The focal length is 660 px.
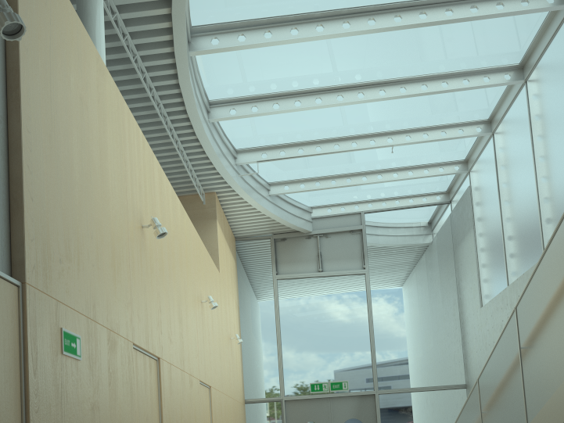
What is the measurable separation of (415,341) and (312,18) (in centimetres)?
767

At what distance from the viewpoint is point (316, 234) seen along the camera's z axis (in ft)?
48.2

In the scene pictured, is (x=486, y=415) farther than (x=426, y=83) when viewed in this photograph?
No

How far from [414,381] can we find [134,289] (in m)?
9.34

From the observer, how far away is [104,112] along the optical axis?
211 inches

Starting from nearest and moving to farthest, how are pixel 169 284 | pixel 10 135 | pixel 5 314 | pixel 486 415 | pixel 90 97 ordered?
pixel 5 314 → pixel 10 135 → pixel 90 97 → pixel 486 415 → pixel 169 284

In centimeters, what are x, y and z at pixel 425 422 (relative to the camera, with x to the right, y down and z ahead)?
(298, 433, 1321)

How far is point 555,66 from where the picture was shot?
8.83m

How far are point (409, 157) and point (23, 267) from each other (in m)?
10.1

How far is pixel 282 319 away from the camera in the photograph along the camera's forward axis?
1410 cm

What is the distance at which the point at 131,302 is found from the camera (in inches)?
213

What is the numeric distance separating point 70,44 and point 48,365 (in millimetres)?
2201

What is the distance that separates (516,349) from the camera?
541 centimetres

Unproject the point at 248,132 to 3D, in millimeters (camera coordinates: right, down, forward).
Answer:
(-508, -1164, 11021)

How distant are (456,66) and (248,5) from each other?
3.30m

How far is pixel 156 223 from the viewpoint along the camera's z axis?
20.0 feet

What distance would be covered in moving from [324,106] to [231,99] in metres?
1.29

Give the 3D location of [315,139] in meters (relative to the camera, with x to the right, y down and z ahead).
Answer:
(0.57, -1.13, 11.56)

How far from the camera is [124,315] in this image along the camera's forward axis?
516cm

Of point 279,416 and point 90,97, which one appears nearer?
point 90,97

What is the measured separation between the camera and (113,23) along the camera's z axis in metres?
6.87

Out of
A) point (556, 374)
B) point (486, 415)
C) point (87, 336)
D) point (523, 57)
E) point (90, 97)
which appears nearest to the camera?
point (87, 336)

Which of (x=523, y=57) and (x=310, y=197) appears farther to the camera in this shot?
(x=310, y=197)
